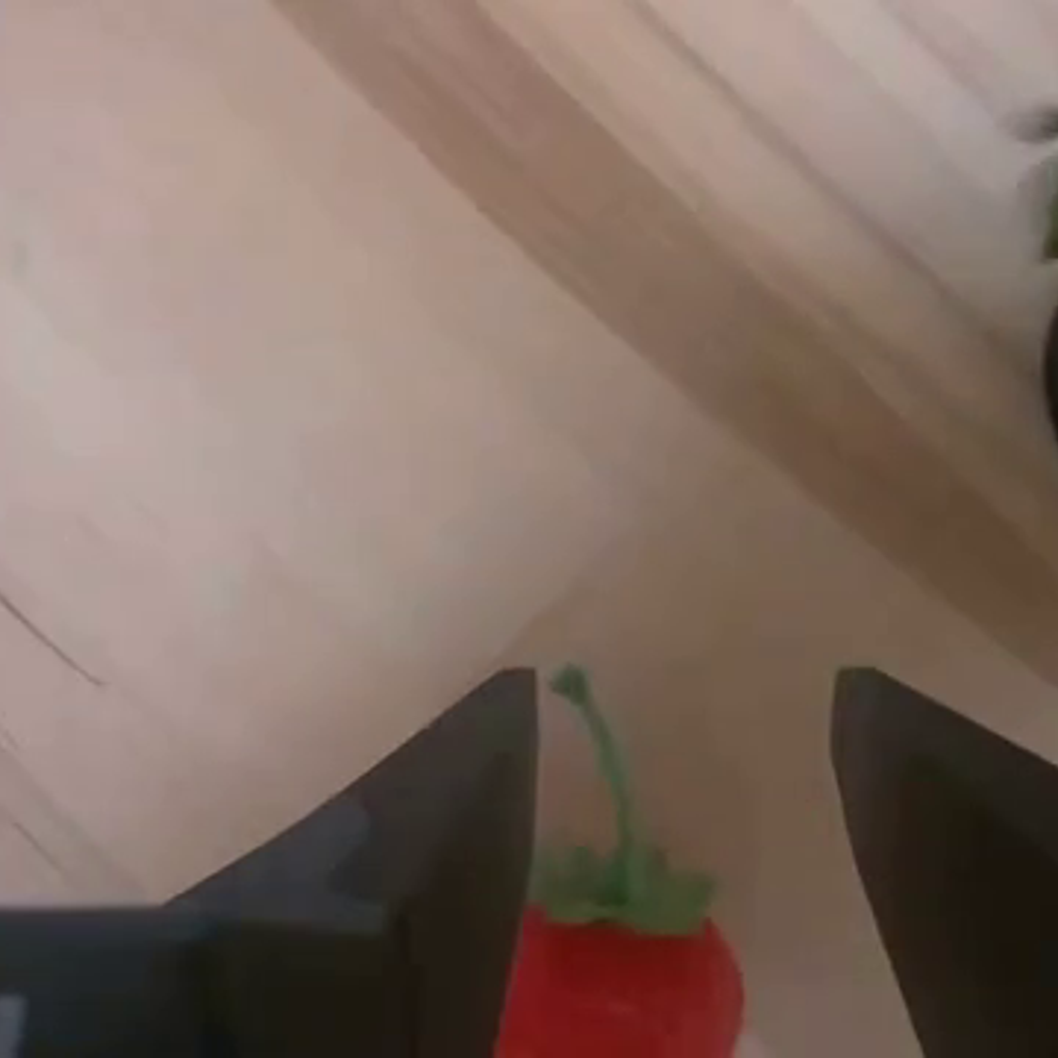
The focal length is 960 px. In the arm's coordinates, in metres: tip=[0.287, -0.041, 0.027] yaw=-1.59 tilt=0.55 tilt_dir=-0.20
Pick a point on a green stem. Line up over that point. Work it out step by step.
Green stem: pixel (624, 883)
Spot straight below the gripper: (639, 697)
Error right in the picture ≈ -0.002 m
Error up in the picture ≈ -0.029 m
Picture right, in the arm's axes = (cos(yaw), sin(yaw)) = (cos(-1.59), sin(-1.59)) = (-0.019, -1.000)
Picture up, in the arm's axes = (-sin(yaw), cos(yaw)) = (1.000, -0.019)
Move = error right × picture right + error up × picture up = -0.002 × (-0.019, -1.000) + (-0.029) × (1.000, -0.019) = (-0.029, 0.003) m
Goal = tip + move = (0.287, -0.041) + (-0.029, 0.003) = (0.258, -0.038) m
Length of the move = √((-0.029)² + 0.003²) = 0.029 m
Lined up before moving (within 0.02 m)? 0.029 ≥ 0.02, so no
